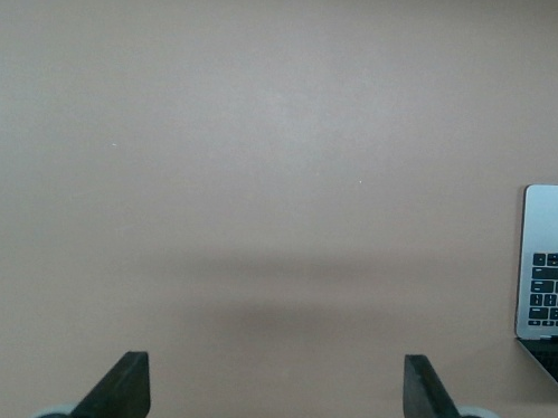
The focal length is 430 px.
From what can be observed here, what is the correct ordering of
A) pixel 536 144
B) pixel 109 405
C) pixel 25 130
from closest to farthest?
pixel 109 405 → pixel 536 144 → pixel 25 130

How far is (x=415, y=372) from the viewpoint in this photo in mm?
133

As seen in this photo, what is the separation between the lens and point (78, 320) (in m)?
0.61

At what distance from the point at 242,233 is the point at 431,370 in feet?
1.52

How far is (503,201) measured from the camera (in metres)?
0.56

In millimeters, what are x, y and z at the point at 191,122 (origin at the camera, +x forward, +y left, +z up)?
(576, 114, 114)

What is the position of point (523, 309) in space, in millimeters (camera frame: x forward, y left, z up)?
(566, -331, -136)

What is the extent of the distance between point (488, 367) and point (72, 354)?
0.57 meters

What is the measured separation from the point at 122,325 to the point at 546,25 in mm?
694

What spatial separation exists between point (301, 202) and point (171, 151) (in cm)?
18.5

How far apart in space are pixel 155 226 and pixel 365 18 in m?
0.39

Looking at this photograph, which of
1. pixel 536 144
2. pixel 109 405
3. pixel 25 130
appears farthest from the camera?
pixel 25 130

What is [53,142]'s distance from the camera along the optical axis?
58.9cm

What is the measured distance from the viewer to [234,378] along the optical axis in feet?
1.98

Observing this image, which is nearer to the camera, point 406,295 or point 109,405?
point 109,405

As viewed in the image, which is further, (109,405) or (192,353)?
(192,353)

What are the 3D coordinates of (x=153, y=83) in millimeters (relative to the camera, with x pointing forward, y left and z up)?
(575, 164, 165)

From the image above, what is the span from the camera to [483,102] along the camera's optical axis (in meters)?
0.55

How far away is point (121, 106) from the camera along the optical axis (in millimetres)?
580

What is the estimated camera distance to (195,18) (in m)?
0.56

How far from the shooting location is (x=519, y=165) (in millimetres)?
556

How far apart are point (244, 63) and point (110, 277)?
1.112ft

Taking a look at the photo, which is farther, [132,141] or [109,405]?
[132,141]
